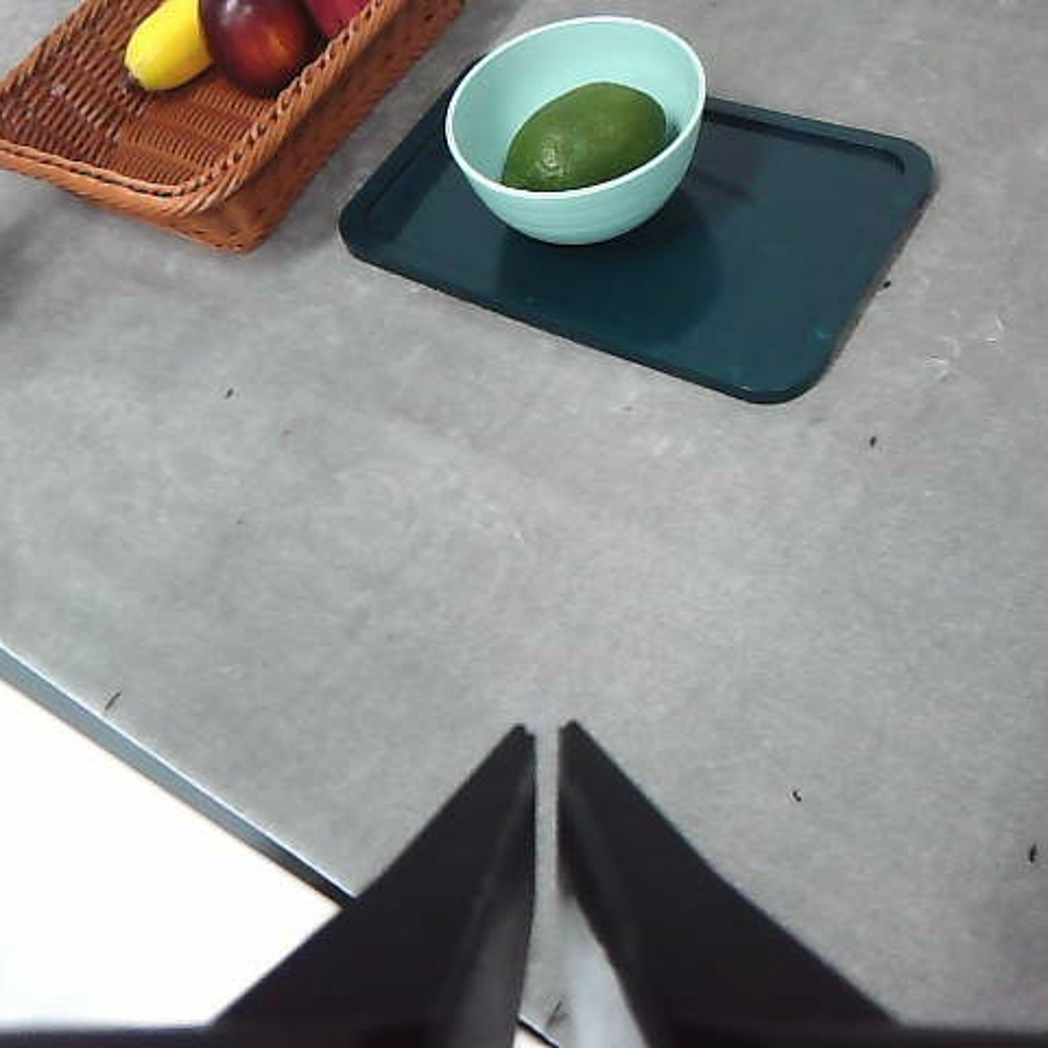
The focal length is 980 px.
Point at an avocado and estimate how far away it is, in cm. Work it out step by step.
Location: (584, 134)
Edge pixels: (506, 163), (663, 110)
Span in the image = √((663 − 506)² + (163 − 110)²) = 166 px
Real span ≈ 7.6 cm
Distance from the camera = focal length × real span / span in the image = 980 × 7.6 / 166 = 44.9 cm
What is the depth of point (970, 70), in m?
0.498
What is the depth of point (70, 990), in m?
0.349
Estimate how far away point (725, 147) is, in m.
0.497
